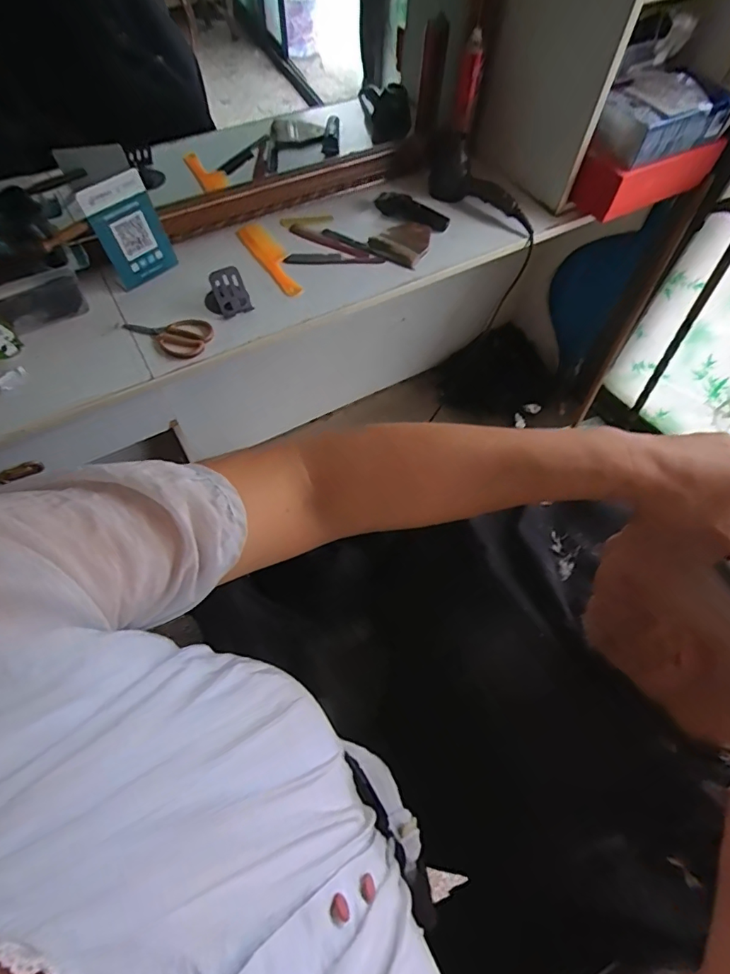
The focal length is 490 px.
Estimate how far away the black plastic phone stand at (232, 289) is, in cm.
89.9
